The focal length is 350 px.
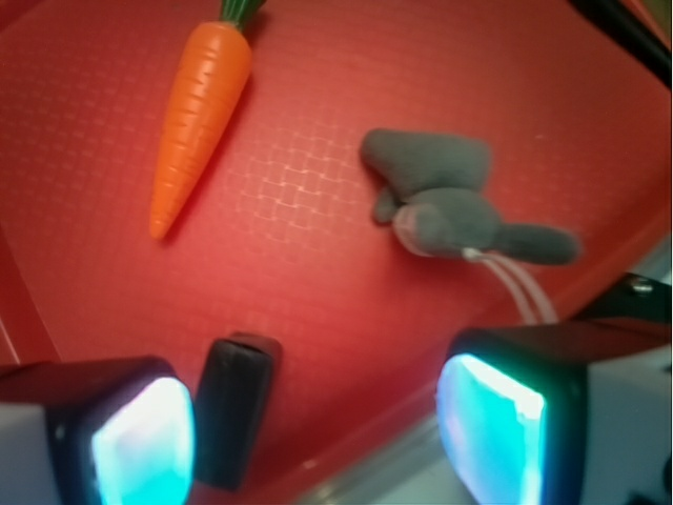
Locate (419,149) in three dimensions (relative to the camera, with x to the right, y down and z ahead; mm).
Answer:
(38, -42, 133)

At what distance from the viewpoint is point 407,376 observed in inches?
5.82

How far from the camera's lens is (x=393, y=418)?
136 millimetres

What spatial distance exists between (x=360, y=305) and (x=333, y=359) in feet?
0.087

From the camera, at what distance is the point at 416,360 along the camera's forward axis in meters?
0.154

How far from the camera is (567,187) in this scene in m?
0.166

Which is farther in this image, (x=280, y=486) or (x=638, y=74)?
(x=638, y=74)

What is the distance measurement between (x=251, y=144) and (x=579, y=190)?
0.164 meters

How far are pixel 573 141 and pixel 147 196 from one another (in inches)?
8.38

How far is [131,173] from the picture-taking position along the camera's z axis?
0.160m

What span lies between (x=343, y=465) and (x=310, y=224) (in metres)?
0.101

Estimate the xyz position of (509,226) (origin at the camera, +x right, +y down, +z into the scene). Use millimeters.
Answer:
(68, -11, 123)

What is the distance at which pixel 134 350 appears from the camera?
153 mm

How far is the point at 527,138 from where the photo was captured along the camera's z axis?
6.60 inches

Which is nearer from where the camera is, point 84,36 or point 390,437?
point 390,437

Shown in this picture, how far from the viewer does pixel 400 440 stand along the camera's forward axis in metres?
0.137

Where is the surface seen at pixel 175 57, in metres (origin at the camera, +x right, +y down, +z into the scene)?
(-0.072, -0.100, 0.167)

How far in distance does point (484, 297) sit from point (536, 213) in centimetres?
5.0

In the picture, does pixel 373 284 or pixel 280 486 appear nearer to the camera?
pixel 280 486

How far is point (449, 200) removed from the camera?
120 mm

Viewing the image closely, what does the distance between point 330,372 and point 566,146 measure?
0.532ft
